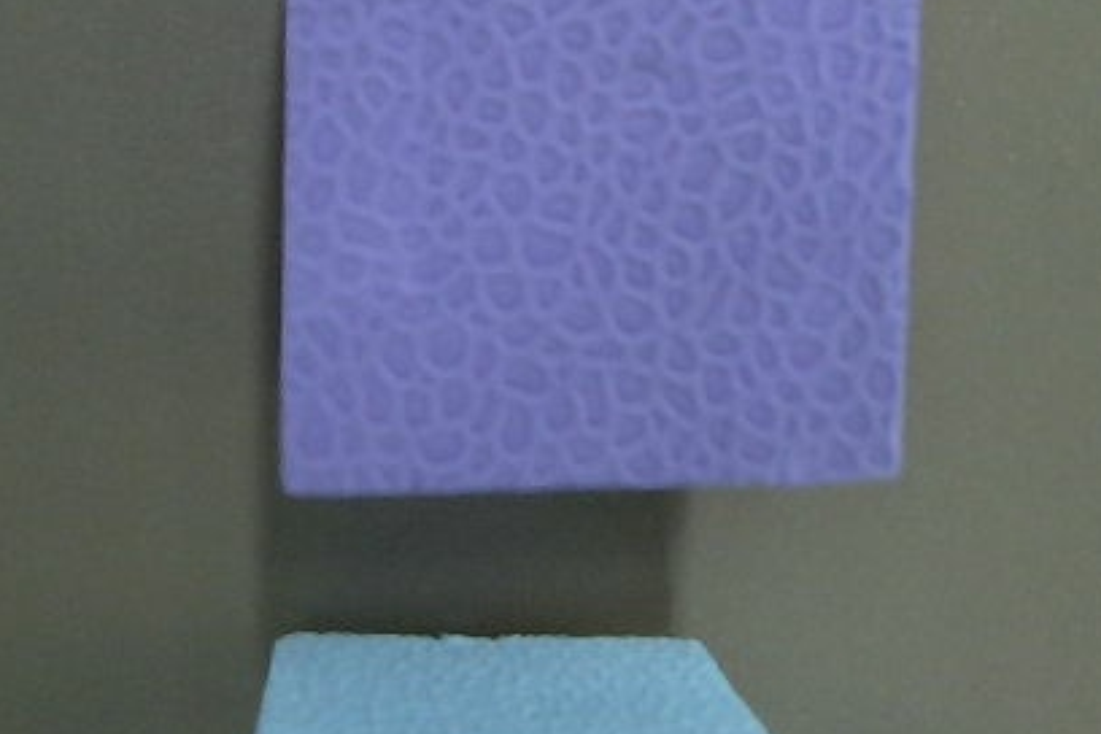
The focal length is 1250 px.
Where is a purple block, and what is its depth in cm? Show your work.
Position in the image: (600, 85)
Endpoints: (288, 166), (911, 174)
Apparent size = sqrt((911 - 288)^2 + (174 - 166)^2) = 623 px
Actual size ≈ 6.0 cm
Distance from the camera = focal length * actual size / apparent size = 1250 * 6.0 / 623 = 12.0 cm
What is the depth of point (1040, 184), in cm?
18.6
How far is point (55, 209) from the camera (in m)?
0.17
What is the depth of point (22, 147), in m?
0.17
